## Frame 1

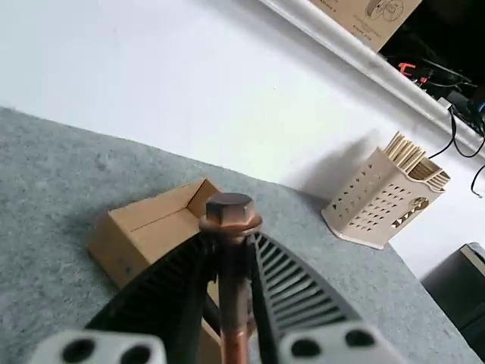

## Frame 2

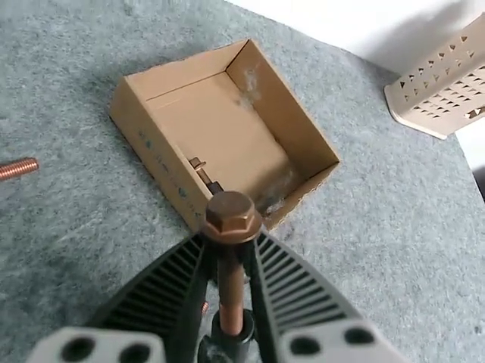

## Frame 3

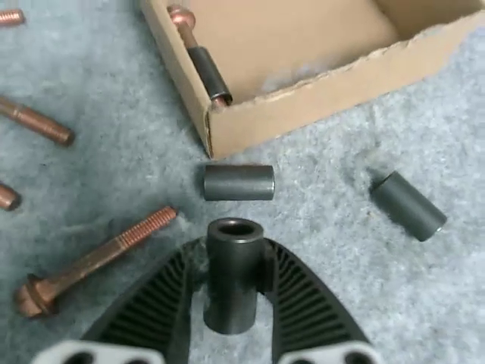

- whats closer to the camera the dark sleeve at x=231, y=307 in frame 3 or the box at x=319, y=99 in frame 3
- The dark sleeve.
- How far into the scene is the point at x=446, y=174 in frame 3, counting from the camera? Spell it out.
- One hundred ninety-one millimetres.
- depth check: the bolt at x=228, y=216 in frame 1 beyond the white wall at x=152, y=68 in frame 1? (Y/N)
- N.
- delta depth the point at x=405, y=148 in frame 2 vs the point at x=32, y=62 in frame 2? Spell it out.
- Two hundred forty-five millimetres.
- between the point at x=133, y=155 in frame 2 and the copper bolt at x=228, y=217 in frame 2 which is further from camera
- The point at x=133, y=155 in frame 2.
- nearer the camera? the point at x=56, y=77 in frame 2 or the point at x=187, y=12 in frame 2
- The point at x=56, y=77 in frame 2.
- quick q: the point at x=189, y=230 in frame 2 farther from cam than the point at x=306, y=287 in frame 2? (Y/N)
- Y.
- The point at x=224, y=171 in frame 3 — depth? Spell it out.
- One hundred sixty-nine millimetres.
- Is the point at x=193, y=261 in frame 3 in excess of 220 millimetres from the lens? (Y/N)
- N.
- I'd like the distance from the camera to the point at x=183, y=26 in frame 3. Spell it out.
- One hundred ninety-nine millimetres.
